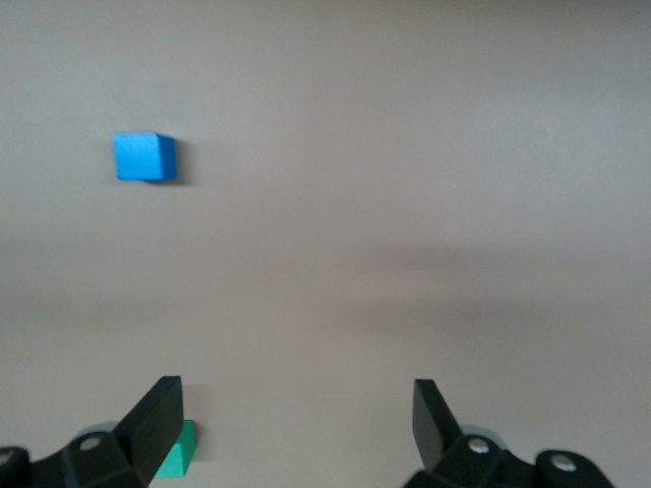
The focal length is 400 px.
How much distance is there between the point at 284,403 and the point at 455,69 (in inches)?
18.96

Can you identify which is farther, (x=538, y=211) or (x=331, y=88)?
(x=538, y=211)

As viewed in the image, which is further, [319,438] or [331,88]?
[319,438]

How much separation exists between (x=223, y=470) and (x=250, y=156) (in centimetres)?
43.9

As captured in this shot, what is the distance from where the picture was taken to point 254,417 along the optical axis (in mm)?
542

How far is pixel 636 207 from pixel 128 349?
0.69 metres

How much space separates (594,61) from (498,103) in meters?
0.12

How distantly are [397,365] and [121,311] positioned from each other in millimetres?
370

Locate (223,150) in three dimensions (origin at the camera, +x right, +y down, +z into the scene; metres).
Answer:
(-0.126, -0.114, 0.472)

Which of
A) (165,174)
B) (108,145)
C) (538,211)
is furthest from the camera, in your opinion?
(538,211)

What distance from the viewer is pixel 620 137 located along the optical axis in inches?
19.31

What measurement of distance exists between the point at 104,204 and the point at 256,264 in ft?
0.65

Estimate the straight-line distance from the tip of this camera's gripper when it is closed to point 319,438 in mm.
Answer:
443

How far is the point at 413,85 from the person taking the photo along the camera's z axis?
46.8 centimetres

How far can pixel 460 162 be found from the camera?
48.8 centimetres

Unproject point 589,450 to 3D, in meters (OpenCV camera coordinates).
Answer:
(0.386, 0.303, 0.576)

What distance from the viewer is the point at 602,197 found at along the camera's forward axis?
0.50 meters

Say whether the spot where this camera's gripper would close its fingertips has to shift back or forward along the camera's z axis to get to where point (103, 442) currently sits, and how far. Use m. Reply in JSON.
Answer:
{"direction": "back", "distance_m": 0.056}

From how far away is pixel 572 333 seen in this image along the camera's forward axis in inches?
21.21

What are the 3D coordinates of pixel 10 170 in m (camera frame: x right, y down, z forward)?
(-0.379, -0.090, 0.465)

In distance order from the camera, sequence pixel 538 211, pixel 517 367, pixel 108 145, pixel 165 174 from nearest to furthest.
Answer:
pixel 165 174, pixel 108 145, pixel 538 211, pixel 517 367

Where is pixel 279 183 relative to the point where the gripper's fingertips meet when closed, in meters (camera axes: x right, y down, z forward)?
(-0.049, -0.136, 0.319)

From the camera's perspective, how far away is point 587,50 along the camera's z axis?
469 millimetres

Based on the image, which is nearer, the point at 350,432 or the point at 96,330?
the point at 96,330

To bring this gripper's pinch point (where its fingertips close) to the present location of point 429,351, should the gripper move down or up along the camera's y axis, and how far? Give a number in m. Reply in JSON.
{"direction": "down", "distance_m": 0.084}

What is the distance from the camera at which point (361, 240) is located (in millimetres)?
501

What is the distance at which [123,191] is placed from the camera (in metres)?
0.48
